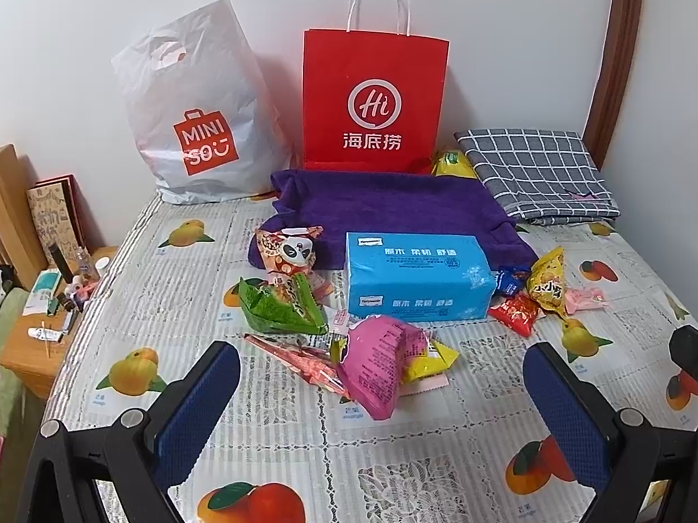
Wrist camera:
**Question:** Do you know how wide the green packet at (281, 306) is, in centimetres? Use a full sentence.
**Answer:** To grasp the green packet at (281, 306), the gripper must open about 4.7 centimetres.

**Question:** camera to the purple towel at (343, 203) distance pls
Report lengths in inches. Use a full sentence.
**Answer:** The distance from the camera to the purple towel at (343, 203) is 21.4 inches.

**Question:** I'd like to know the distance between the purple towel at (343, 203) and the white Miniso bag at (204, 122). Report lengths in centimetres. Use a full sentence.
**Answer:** A string stretched from the purple towel at (343, 203) to the white Miniso bag at (204, 122) would measure 25.6 centimetres.

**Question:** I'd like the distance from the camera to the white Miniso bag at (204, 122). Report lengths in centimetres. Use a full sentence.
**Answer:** Relative to the camera, the white Miniso bag at (204, 122) sits at a depth of 43.5 centimetres.

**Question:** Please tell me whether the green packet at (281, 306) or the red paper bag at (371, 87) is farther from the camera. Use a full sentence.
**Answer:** Of the green packet at (281, 306) and the red paper bag at (371, 87), the one sitting further away is the red paper bag.

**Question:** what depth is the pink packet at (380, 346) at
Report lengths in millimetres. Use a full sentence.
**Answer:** Looking through the camera, the pink packet at (380, 346) is about 253 millimetres away.

